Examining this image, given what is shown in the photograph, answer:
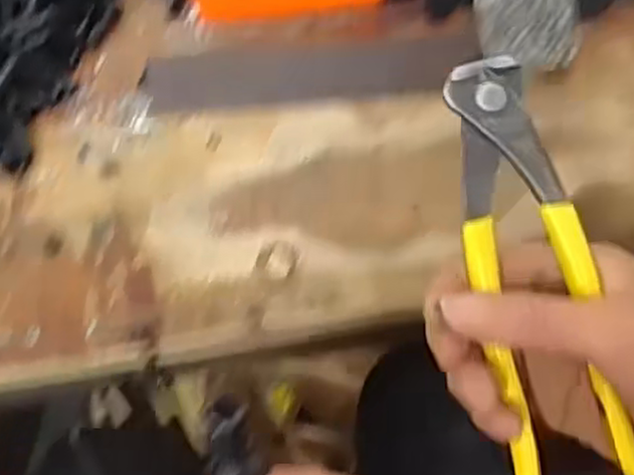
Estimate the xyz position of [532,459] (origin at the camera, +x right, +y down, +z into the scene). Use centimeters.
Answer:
(8.3, 8.6, 28.7)

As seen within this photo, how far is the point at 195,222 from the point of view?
1.448 feet

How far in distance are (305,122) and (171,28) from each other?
12.8 centimetres

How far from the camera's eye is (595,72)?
499 millimetres

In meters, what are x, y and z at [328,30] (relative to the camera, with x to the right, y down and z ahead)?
(0.008, -0.153, 0.534)

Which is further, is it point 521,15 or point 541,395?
point 521,15

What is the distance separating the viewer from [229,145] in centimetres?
47.3

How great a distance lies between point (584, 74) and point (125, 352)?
34.9cm

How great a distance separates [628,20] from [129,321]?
0.393 meters

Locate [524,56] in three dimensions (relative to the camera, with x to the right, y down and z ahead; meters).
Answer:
(0.136, -0.119, 0.488)

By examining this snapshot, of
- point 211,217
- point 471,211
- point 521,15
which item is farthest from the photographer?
point 521,15

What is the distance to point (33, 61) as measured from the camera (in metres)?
0.475

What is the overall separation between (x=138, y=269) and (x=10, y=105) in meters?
0.152

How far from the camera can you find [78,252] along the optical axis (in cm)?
42.9

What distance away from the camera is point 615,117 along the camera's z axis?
1.575ft

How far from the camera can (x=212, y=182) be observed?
0.457 meters

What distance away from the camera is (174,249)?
43.1 cm

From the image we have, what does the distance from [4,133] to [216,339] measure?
207mm

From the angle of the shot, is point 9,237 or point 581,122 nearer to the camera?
point 9,237

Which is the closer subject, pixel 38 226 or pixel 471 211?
pixel 471 211

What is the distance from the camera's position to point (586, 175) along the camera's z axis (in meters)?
0.462

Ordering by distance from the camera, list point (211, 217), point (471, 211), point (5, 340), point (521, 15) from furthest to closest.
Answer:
1. point (521, 15)
2. point (211, 217)
3. point (5, 340)
4. point (471, 211)

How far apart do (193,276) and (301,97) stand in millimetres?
157
